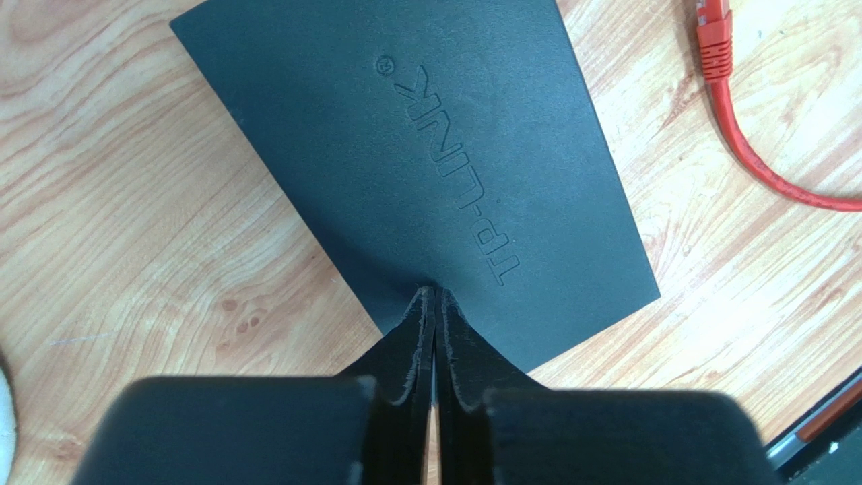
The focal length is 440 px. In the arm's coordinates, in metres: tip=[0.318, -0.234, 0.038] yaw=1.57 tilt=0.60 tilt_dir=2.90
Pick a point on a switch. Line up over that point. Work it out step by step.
Switch: pixel (425, 152)
Spot straight below the gripper: (424, 271)
Offset right in the image ≈ -0.003 m
Offset up in the image ≈ 0.049 m
Image right, in the arm's axes = (cos(yaw), sin(yaw)) = (cos(1.57), sin(1.57)) = (0.001, 1.000)
Image up, in the arm's axes = (-sin(yaw), cos(yaw)) = (-1.000, 0.001)
Move = offset right × image right + offset up × image up = -0.003 × (0.001, 1.000) + 0.049 × (-1.000, 0.001) = (-0.049, -0.003) m
New position = tip + move = (0.318, -0.234) + (-0.049, -0.003) = (0.269, -0.237) m
Distance to move = √((-0.049)² + (-0.003)²) = 0.049 m
Lined up before the move (within 0.02 m)? 0.049 ≥ 0.02, so no
